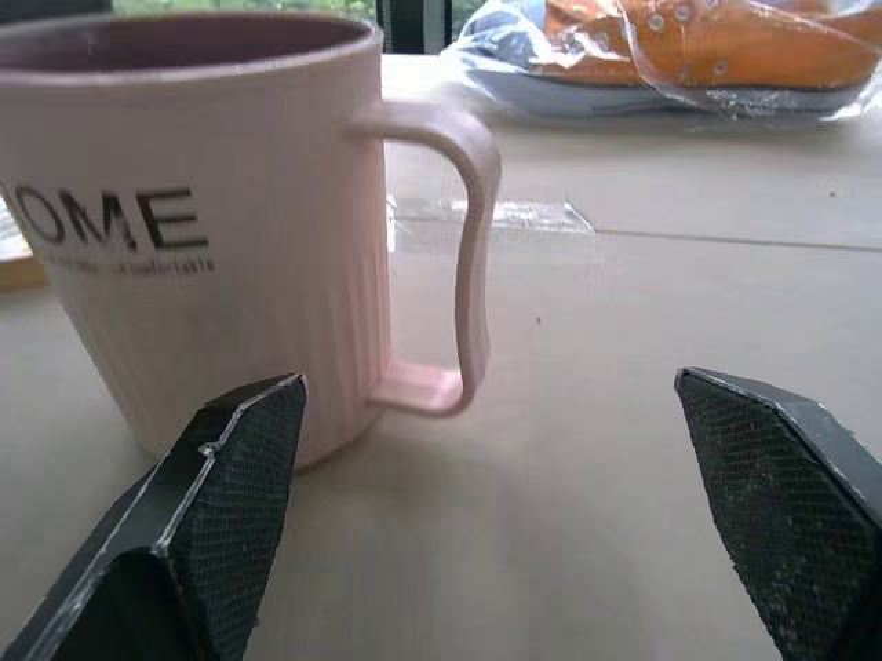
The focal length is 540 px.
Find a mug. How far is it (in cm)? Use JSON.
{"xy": [195, 178], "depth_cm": 9.0}
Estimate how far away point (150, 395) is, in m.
0.120
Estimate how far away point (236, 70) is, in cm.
8.5
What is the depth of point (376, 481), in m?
0.135
